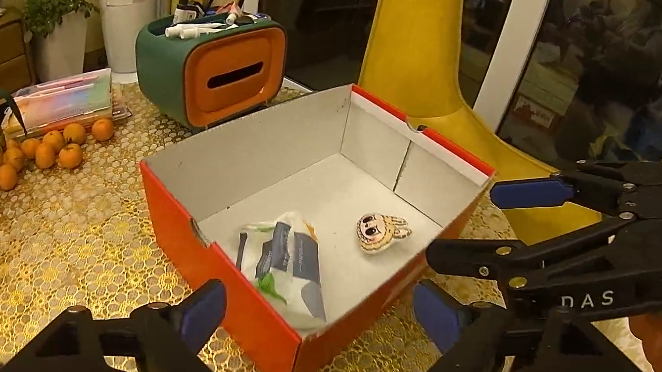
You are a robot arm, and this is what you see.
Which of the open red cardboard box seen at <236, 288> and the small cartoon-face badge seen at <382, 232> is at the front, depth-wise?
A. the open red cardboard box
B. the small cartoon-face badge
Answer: A
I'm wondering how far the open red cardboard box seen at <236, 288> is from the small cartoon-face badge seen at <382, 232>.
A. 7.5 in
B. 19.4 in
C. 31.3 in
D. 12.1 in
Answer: A
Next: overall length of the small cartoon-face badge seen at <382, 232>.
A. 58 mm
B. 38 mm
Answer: A
